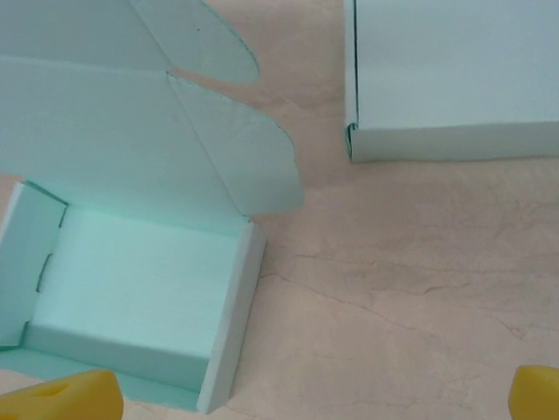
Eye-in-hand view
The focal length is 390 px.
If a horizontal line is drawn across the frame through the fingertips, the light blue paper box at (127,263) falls above it.
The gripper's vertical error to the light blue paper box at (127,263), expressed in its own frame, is 5.5 centimeters down.
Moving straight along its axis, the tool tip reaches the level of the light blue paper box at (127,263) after 15.6 centimeters.
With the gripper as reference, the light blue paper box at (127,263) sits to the left.
